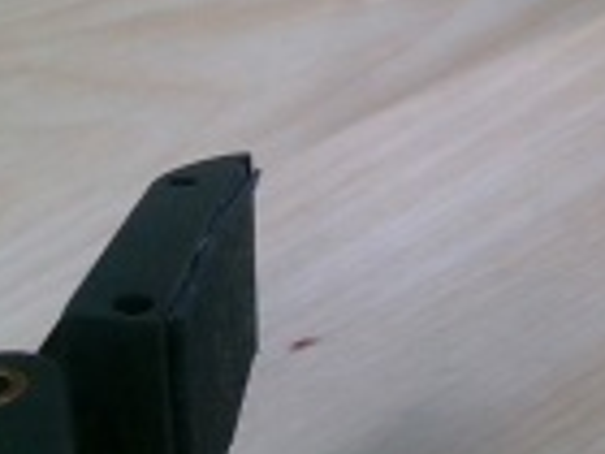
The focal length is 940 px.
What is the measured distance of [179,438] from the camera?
7.7 cm

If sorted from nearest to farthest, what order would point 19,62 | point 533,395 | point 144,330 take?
point 144,330 < point 533,395 < point 19,62

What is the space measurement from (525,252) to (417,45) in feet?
0.162

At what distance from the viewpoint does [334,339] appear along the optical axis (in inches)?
5.77

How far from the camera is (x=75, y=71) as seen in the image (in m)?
0.177

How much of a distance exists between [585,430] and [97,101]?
102 mm

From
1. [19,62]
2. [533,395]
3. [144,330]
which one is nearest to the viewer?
[144,330]

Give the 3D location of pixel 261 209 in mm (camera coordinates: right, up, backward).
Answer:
(-6, 3, -160)

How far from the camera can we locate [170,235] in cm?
8.8

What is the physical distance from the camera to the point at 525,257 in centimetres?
15.4

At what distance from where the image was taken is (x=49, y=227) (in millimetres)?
159

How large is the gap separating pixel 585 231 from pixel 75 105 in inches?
3.64

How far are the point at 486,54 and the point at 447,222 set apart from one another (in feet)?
0.131

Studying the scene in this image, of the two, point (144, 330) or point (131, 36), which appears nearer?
point (144, 330)

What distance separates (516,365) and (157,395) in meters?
0.081

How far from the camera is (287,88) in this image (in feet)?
0.572

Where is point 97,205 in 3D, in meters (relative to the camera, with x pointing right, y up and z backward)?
(-0.034, 0.004, -0.161)

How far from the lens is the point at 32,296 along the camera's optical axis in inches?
5.98

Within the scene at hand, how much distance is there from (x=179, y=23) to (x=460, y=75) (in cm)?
5.5

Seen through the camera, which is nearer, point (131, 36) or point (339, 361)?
point (339, 361)

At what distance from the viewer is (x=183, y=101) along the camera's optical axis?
0.173m

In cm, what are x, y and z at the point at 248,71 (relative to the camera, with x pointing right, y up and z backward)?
(-1.0, 2.9, -17.7)

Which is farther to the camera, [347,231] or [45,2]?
[45,2]
